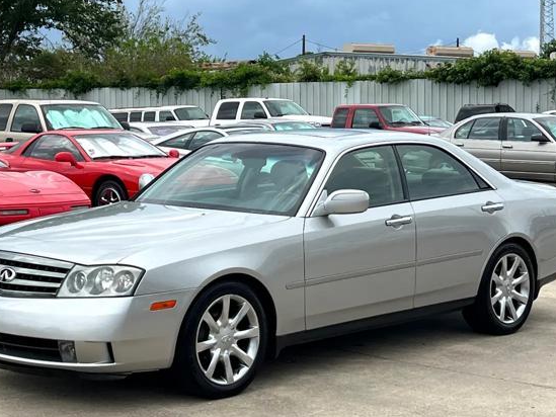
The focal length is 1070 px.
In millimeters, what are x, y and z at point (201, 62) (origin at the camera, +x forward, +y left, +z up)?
(54642, 3953, 7517)

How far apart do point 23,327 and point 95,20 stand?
153 ft

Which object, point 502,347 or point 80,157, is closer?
point 502,347

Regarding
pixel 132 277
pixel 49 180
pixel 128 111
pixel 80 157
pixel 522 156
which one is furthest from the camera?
pixel 128 111

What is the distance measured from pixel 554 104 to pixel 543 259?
24317 mm

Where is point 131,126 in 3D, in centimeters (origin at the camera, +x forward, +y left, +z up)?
(2809, 388, 218)

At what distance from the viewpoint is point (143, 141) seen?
16.7 m

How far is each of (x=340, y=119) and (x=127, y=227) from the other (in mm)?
21601

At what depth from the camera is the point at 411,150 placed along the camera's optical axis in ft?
24.8

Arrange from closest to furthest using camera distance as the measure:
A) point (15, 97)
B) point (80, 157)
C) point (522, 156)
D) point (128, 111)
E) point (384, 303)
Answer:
point (384, 303) < point (80, 157) < point (522, 156) < point (128, 111) < point (15, 97)

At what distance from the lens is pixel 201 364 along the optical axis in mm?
5927

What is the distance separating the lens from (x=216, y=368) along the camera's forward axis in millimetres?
6026

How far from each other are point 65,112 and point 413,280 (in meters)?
14.9

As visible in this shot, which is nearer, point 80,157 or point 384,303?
point 384,303

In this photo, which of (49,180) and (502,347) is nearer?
(502,347)

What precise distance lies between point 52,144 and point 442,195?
33.2 ft

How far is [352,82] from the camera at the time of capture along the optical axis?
35510 mm

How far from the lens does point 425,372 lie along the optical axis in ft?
22.1

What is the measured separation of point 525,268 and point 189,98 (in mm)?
31812

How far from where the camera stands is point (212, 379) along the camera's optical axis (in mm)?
5975

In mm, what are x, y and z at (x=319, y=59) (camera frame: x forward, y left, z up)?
(48795, -1901, 6841)

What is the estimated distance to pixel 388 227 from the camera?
6.97m

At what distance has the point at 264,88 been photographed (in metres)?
37.4
